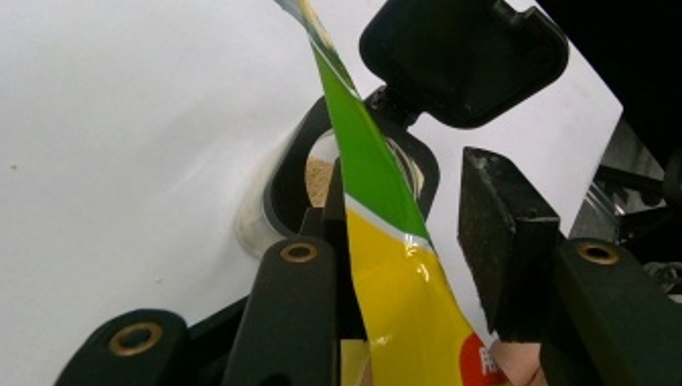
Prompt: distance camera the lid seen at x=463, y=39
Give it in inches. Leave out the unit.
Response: 6.9

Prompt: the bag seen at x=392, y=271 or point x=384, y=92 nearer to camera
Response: bag seen at x=392, y=271

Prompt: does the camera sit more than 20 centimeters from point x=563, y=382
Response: No.

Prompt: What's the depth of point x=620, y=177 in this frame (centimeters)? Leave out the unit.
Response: 131.6

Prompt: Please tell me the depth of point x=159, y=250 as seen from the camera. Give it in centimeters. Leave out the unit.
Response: 23.9

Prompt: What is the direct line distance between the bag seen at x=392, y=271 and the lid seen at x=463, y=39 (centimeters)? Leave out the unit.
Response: 12.5

